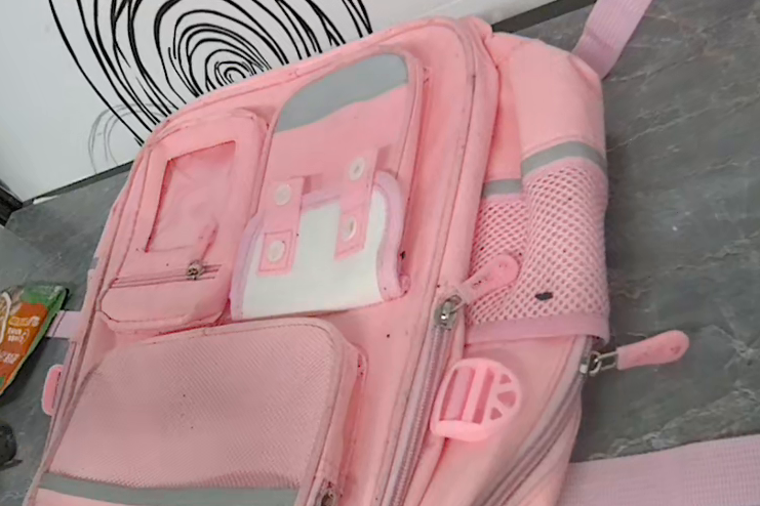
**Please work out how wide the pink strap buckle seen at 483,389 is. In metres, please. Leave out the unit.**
0.033

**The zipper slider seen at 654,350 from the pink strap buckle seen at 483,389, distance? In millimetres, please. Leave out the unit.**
74

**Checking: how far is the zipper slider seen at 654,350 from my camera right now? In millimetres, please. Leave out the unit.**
287

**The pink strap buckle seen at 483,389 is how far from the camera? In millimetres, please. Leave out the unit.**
284

